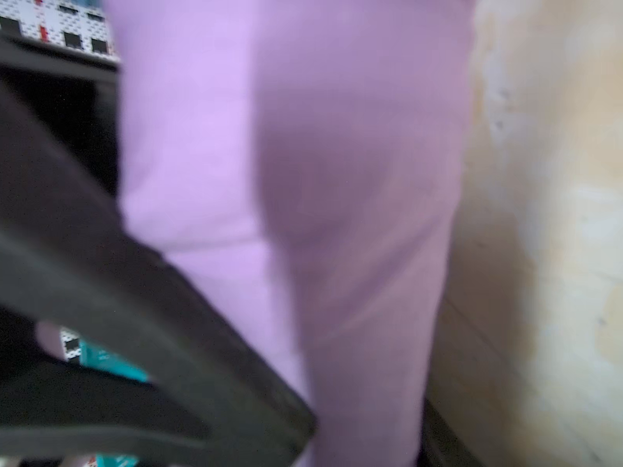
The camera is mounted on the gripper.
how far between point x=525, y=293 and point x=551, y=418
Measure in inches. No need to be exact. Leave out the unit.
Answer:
1
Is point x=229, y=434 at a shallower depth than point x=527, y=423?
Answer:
Yes.
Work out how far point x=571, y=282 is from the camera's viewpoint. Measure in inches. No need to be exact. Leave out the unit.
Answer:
2
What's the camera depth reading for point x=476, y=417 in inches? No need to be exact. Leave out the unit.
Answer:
3
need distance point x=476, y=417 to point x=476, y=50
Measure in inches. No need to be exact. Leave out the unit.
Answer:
4
